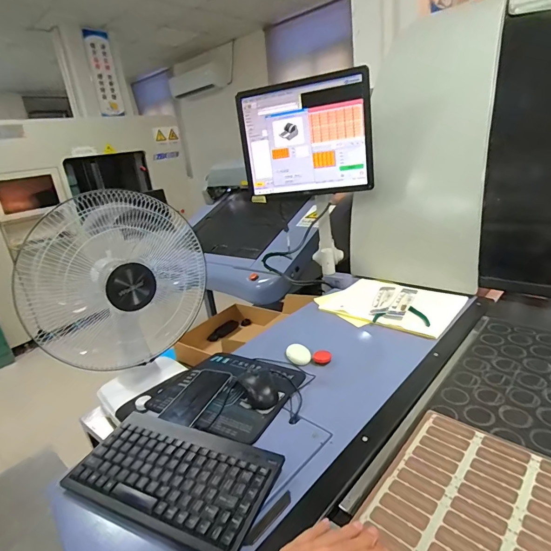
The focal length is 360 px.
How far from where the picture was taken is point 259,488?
0.465 meters

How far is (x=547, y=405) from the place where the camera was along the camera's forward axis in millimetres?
579

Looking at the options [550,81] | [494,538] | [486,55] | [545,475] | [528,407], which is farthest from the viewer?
[486,55]

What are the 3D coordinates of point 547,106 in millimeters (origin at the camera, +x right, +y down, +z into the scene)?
(656, -406, 869)

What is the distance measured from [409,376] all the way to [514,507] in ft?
0.900

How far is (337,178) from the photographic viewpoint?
40.91 inches

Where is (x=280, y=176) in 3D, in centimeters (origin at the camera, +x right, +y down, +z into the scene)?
(1.5, -30.1, 109.7)

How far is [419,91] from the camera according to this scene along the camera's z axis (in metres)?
1.001

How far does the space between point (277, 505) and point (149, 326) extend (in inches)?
28.12

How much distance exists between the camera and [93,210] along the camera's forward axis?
0.941 m

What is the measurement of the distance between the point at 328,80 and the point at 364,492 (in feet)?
3.110

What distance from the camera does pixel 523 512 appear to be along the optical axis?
42.4 cm

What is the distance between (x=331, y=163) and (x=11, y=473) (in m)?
1.200

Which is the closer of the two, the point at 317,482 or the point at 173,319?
the point at 317,482

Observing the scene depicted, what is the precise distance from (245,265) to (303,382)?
1.353 metres

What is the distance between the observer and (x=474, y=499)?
44.5 cm

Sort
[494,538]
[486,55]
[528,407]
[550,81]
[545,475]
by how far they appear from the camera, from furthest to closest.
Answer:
[486,55] → [550,81] → [528,407] → [545,475] → [494,538]

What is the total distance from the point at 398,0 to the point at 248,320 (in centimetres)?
170.2

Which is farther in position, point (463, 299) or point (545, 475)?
point (463, 299)

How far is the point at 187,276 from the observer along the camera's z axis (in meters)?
1.092

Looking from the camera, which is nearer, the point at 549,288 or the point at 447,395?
the point at 447,395

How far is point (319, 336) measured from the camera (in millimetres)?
893

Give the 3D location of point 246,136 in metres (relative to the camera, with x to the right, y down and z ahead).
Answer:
(-0.087, -0.425, 1.100)
